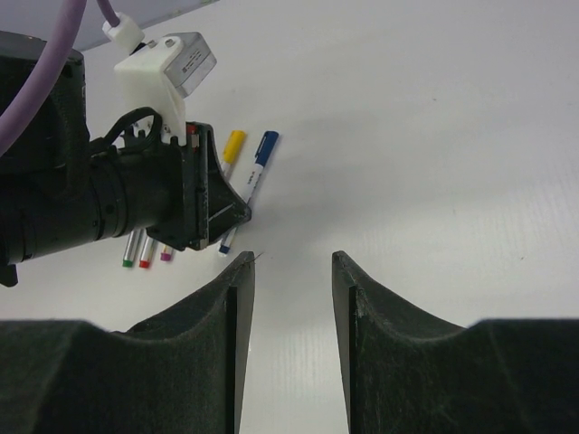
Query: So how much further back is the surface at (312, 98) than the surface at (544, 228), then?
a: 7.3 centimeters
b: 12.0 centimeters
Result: b
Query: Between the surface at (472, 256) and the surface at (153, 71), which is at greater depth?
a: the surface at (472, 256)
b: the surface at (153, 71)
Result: a
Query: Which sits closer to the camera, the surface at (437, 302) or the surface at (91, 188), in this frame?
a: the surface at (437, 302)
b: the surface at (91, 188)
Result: b
